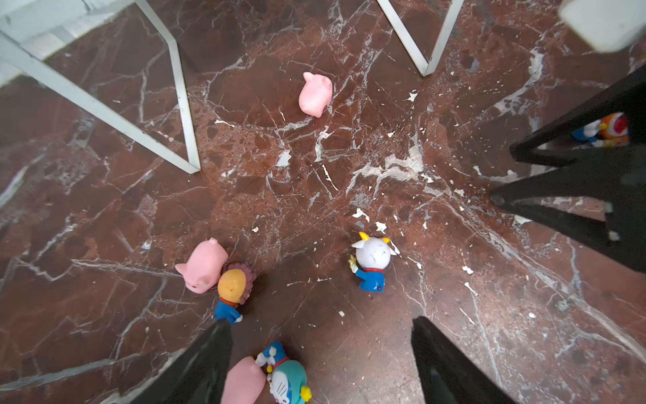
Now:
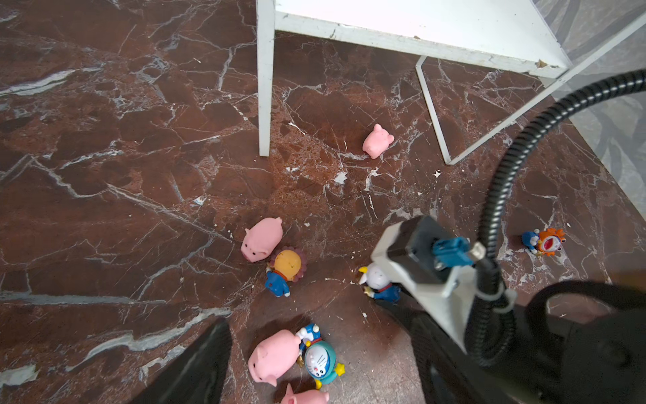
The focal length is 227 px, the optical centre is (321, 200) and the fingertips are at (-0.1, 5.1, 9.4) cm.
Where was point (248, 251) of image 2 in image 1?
[188, 285]
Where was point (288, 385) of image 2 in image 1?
out of view
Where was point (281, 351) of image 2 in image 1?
[234, 390]
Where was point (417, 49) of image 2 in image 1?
out of view
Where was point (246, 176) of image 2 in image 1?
[183, 202]
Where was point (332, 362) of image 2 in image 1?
[296, 386]
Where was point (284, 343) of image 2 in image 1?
[236, 378]
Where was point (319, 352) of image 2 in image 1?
[278, 378]
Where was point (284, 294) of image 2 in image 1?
[235, 320]
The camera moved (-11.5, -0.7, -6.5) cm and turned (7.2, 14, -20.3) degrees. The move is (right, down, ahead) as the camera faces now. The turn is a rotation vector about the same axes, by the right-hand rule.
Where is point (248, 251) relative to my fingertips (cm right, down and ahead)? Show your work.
Same point in image 1: (188, 285)
Lens distortion: small
With the camera's turn undone = (188, 285) rotated by (-7.2, -14, 20.3) degrees = (54, 264)
Disparity in x = 54 - 248 = -194 px
Pixels from centre = 54 - 321 = -267 px
Depth = (focal length · move right - pixels from centre · move ahead) / disparity = (227 · (-11.5) - (-267) · (-6.5)) / (-194) = (-2610.5 - 1735.5) / (-194) = -4346 / (-194) = 22.4 cm
Right of the camera ≈ -7.3 cm
Down from the camera ≈ 4.7 cm
From the fingertips = (right, down, depth) - fingertips = (-7.3, 4.7, 22.4) - (-0.1, 5.1, 9.4) = (-7.2, -0.4, 13.0) cm
Would closing now pinch that exact spot? no
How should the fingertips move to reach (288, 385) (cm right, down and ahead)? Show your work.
Same point in image 1: out of view, so can't triangulate
Depth by eye ≈ 20.8 cm
Right of the camera ≈ -3.1 cm
Down from the camera ≈ 15.9 cm
From the fingertips = (right, down, depth) - fingertips = (-3.1, 15.9, 20.8) - (-0.1, 5.1, 9.4) = (-3.0, 10.8, 11.4) cm
Would closing now pinch that exact spot? no
